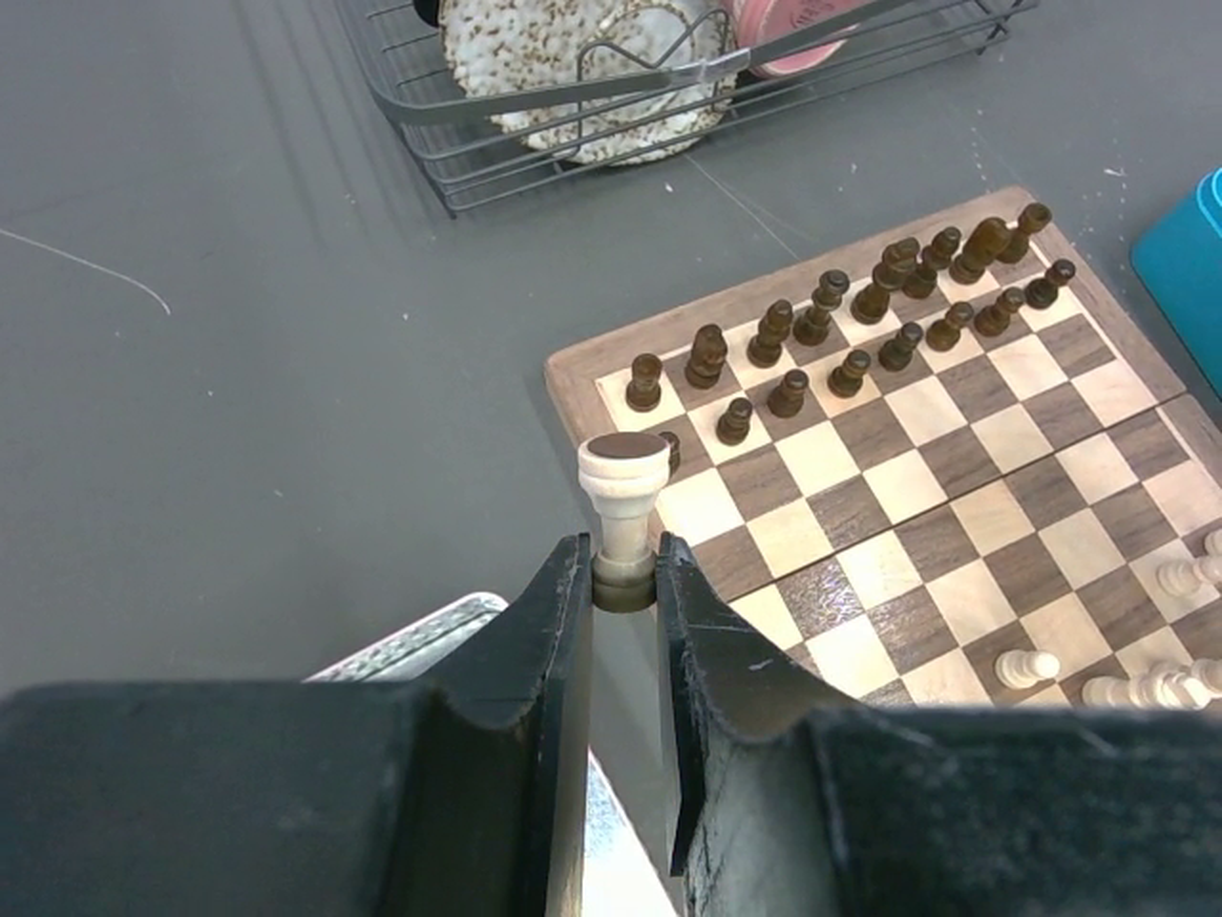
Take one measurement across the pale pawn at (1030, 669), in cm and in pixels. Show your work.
Real size: about 2.5 cm
Endpoints: (995, 669), (1058, 669)
Size in pixels = 1058 - 995 = 63 px
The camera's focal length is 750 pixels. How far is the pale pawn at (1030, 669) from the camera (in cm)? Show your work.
Depth = focal length * real size / size in pixels = 750 * 2.5 / 63 = 29.8 cm
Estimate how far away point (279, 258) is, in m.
0.407
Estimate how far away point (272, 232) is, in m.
0.414
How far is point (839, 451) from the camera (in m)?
0.349
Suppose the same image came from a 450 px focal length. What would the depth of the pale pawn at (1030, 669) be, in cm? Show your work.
Depth = focal length * real size / size in pixels = 450 * 2.5 / 63 = 17.9 cm
